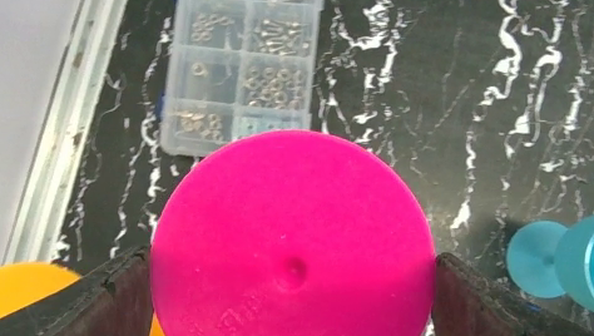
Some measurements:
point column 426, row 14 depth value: 556 mm
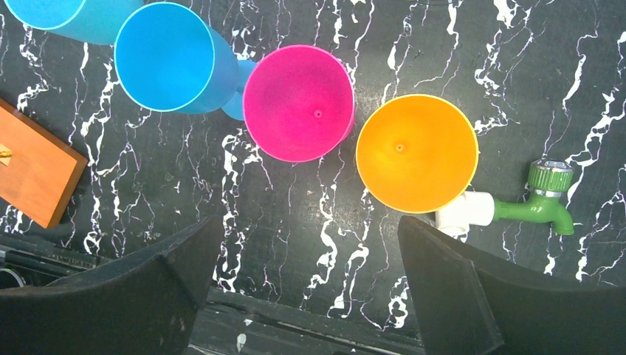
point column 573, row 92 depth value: 346 mm
